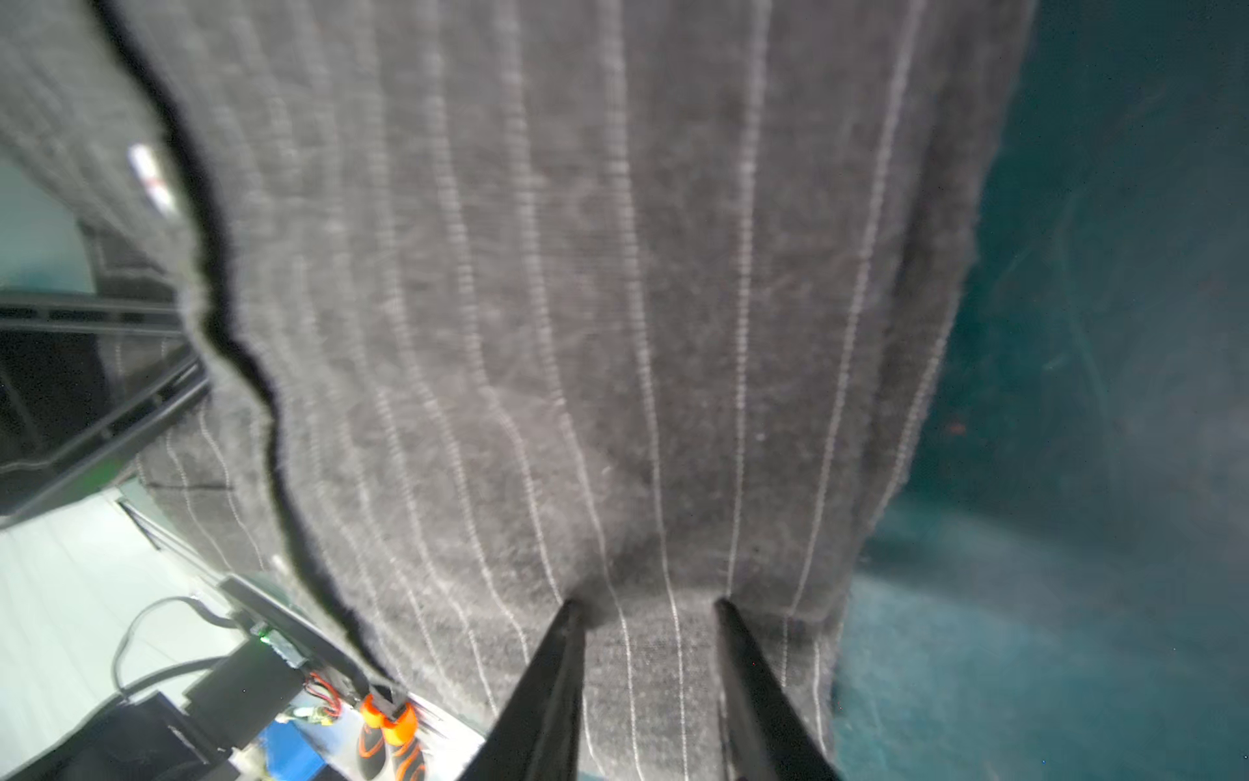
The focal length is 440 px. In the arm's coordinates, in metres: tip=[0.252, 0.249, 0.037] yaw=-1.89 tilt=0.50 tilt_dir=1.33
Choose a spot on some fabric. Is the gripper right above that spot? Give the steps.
Fabric: pixel (527, 427)
Going straight down, the gripper lands at: (629, 623)
Gap right in the picture: about -0.018 m
Gap up in the picture: about 0.047 m
Picture right, in the arm's axes = (cos(yaw), sin(yaw)) = (cos(-1.89), sin(-1.89)) = (-0.314, -0.949)
Picture up, in the arm's axes = (-sin(yaw), cos(yaw)) = (0.949, -0.314)
Move = gap right * picture right + gap up * picture up = -0.018 * (-0.314, -0.949) + 0.047 * (0.949, -0.314) = (0.050, 0.002) m
New position = tip + move = (0.252, 0.249) + (0.050, 0.002) = (0.302, 0.251) m
Distance to move = sqrt(0.050^2 + 0.002^2) = 0.050 m
Lined up (within 0.02 m)? 0.050 >= 0.02, so no
